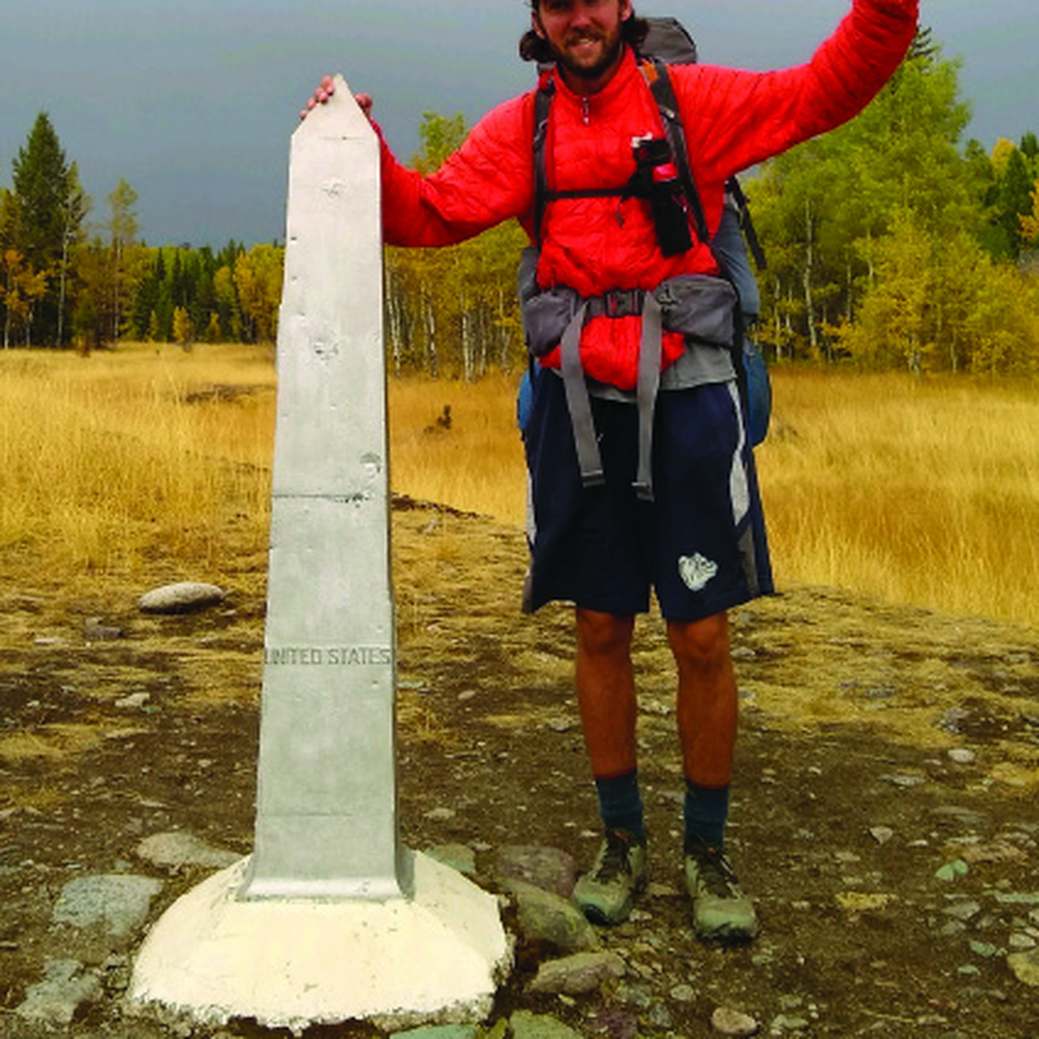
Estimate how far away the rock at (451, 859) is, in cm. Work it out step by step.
Edges: (425, 849), (474, 874)
Physical size ~ 16.1 cm
Size in pixels = sqrt((474 - 425)**2 + (874 - 849)**2) = 55 px
Focal length ~ 1120 px
Distance = focal length * physical size / size in pixels = 1120 * 16.1 / 55 = 327.9 cm
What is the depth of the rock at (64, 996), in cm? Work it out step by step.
Edges: (77, 961), (29, 1022)
Physical size ~ 17.2 cm
Size in pixels = sqrt((77 - 29)**2 + (1022 - 961)**2) = 78 px
Distance = focal length * physical size / size in pixels = 1120 * 17.2 / 78 = 247.0 cm
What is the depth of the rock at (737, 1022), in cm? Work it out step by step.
Edges: (711, 1015), (757, 1030)
Physical size ~ 10.5 cm
Size in pixels = sqrt((757 - 711)**2 + (1030 - 1015)**2) = 48 px
Distance = focal length * physical size / size in pixels = 1120 * 10.5 / 48 = 245.0 cm
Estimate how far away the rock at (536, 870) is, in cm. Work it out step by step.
Edges: (495, 853), (576, 876)
Physical size ~ 23.7 cm
Size in pixels = sqrt((576 - 495)**2 + (876 - 853)**2) = 84 px
Distance = focal length * physical size / size in pixels = 1120 * 23.7 / 84 = 316.0 cm
